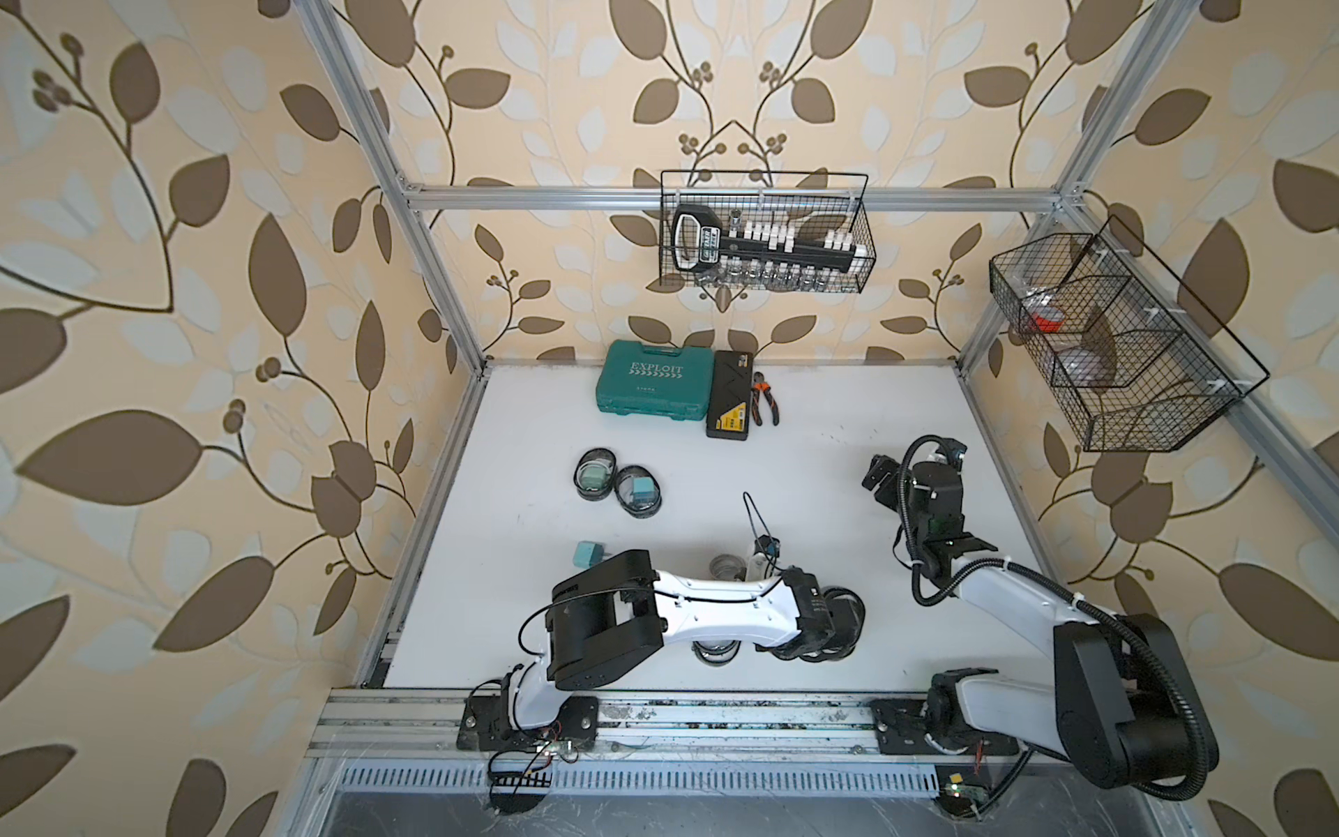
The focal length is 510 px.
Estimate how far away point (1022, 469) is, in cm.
108.3
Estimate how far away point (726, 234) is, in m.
0.843
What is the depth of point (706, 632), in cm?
49.3
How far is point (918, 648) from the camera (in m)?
0.812
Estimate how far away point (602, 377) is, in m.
1.144
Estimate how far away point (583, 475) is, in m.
1.016
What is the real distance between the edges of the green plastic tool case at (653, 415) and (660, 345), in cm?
19.6
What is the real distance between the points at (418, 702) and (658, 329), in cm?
83.0
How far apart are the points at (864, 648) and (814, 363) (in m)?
0.662
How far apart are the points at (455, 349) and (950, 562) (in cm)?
109.3
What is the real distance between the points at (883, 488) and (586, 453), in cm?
55.9
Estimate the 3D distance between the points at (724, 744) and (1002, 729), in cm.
36.6
